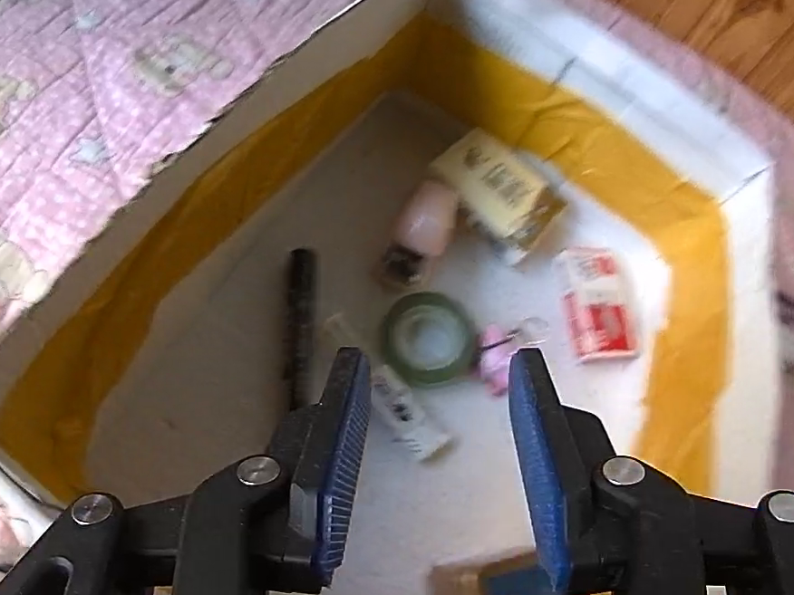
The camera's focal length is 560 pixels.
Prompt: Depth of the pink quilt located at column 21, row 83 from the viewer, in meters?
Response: 0.275 meters

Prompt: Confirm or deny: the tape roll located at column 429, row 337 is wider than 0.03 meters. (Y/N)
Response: Y

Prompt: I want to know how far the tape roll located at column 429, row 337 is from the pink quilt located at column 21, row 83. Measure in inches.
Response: 11.6 inches

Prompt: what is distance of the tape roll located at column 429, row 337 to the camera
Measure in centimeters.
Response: 27.4 centimeters

